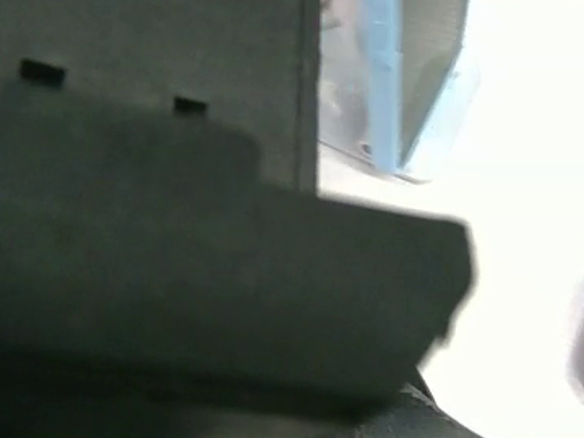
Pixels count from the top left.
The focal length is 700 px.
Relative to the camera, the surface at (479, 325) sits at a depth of 0.298 metres.
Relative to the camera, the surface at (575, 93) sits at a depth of 0.329 metres.
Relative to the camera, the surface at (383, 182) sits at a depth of 0.318 metres.
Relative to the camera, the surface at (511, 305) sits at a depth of 0.300 metres.
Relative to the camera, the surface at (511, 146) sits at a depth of 0.322 metres.
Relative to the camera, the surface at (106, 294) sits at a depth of 0.041 metres.
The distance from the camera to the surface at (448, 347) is 0.296 metres.
